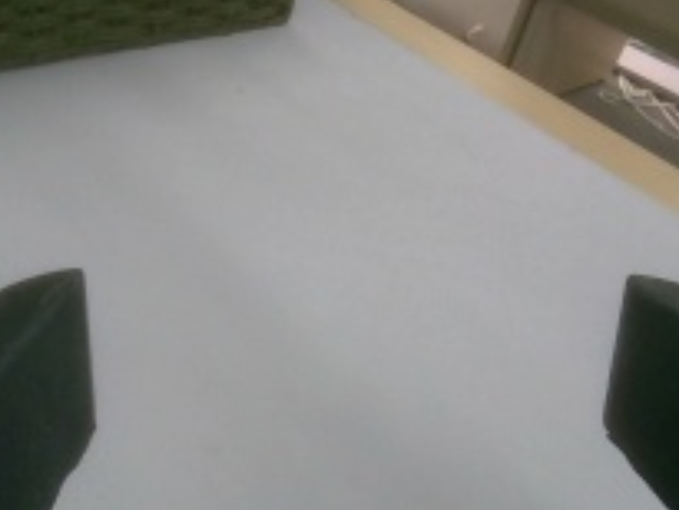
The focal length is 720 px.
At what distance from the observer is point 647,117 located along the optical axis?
82.84 inches

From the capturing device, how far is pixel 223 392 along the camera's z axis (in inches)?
10.03

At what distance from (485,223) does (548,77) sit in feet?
5.79

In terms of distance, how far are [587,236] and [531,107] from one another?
6.55 inches

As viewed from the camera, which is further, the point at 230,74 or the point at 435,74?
the point at 435,74

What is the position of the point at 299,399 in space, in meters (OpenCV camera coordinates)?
(-0.015, 0.052, 0.260)

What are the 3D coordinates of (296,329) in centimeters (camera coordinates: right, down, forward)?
(-1.8, 3.0, 28.6)

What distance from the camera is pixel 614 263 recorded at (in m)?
0.36

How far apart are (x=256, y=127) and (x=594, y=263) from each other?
0.616 ft

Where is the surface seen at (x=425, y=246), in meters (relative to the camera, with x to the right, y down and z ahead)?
(0.040, -0.004, 0.343)

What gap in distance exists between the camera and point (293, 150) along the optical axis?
0.38 metres

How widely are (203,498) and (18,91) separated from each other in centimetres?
25.6

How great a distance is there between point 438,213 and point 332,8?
24.7 centimetres

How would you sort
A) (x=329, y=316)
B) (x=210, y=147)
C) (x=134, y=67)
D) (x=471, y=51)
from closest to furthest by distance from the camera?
(x=329, y=316) → (x=210, y=147) → (x=134, y=67) → (x=471, y=51)

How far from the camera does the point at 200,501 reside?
0.22 meters

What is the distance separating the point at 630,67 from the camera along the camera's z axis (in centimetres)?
221.1

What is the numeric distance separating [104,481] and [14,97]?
23.5 centimetres

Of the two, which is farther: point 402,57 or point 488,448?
point 402,57

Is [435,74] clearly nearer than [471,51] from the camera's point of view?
Yes

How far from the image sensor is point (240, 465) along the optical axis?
0.23 m

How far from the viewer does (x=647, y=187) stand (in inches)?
18.10

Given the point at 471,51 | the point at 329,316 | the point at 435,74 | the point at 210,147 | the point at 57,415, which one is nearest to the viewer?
the point at 57,415

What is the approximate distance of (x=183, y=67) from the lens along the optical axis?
426 millimetres
